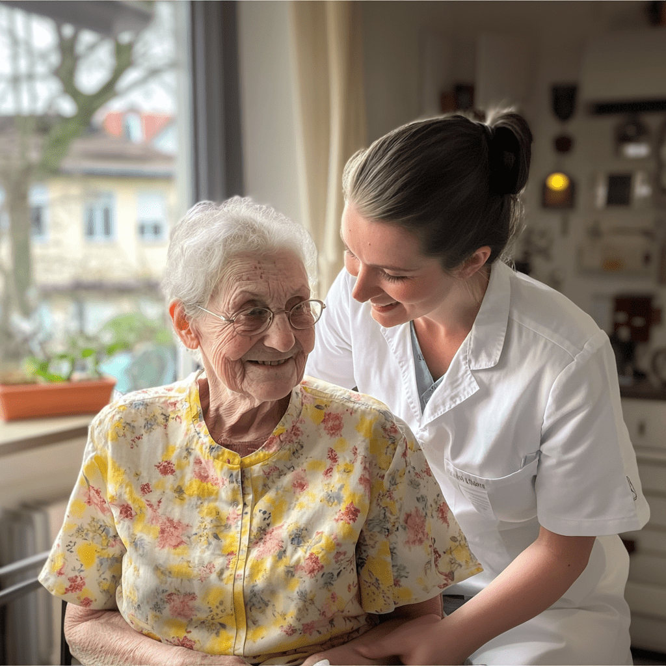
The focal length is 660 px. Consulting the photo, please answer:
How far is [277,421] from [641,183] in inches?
95.7

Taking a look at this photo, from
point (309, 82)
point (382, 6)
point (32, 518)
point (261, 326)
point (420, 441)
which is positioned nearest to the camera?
point (261, 326)

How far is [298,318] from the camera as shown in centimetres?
111

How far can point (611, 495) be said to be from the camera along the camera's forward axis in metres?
1.15

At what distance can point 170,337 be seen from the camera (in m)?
2.45

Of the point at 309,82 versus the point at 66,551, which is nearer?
the point at 66,551

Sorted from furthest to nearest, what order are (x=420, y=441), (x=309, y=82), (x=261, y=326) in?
(x=309, y=82), (x=420, y=441), (x=261, y=326)

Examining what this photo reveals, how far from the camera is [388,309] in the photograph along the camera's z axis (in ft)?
4.07

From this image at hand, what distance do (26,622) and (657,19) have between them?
326 centimetres

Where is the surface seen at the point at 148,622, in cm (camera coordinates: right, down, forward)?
(-30, 47, 107)

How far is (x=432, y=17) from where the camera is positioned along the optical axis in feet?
10.3

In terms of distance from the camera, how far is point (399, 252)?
1146mm

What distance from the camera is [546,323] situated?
124cm

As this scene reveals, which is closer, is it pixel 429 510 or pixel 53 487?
pixel 429 510

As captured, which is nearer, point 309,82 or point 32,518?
point 32,518

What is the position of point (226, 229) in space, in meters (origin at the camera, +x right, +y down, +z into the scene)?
(-0.18, -0.17, 1.10)

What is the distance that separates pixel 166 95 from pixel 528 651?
2068mm

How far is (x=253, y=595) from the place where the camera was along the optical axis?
3.40 ft

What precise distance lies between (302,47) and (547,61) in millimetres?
1326

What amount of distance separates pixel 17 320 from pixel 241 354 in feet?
4.45

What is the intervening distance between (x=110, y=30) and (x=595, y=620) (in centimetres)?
222

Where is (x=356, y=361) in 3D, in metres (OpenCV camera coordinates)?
(0.05, 0.06, 1.49)

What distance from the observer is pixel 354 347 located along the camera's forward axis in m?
1.50
